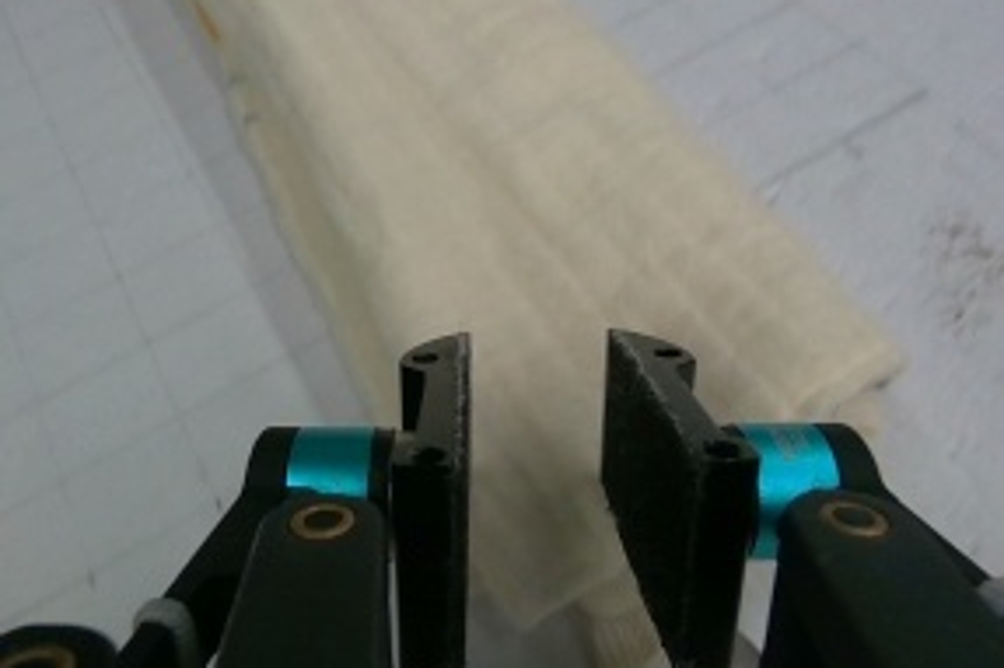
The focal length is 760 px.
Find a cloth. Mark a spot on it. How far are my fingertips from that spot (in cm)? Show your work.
Where the fingertips would meet: pixel (521, 414), depth ≈ 11.2 cm
Cloth: pixel (505, 204), depth ≈ 15.7 cm
Ahead = object depth − fingertip depth = 15.7 − 11.2 = 4.5 cm
Right of the fingertips ≈ 0.0 cm
Down from the fingertips ≈ -4.1 cm
Straight-line distance = √(ahead² + right² + down²) = √(4.5² + 0.0² + (-4.1)²) = 6.1 cm
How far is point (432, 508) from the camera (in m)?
0.072
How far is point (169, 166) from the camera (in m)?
0.175
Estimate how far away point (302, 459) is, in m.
0.080
